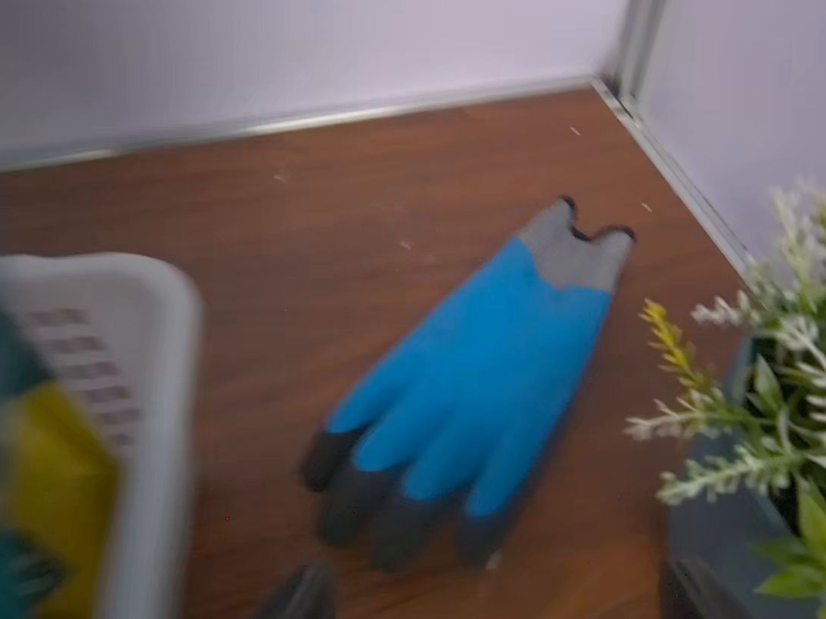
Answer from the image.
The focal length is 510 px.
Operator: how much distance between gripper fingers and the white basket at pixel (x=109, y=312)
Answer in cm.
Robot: ~20.0 cm
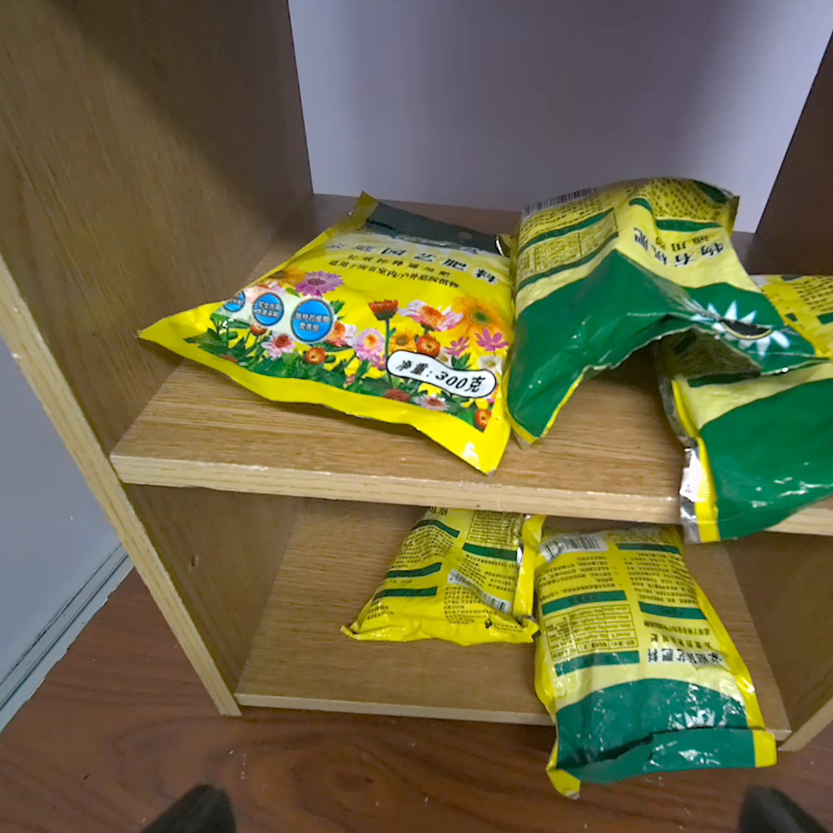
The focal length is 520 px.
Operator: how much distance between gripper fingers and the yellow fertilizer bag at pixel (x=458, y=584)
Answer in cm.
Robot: ~18.9 cm
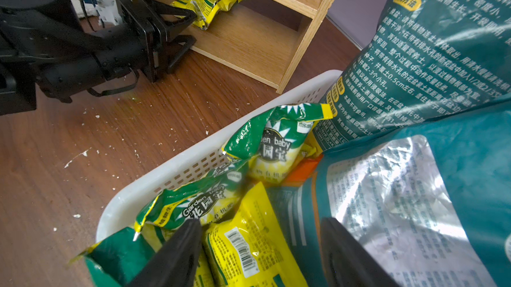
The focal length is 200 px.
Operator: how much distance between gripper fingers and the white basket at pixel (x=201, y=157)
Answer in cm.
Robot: ~13.2 cm
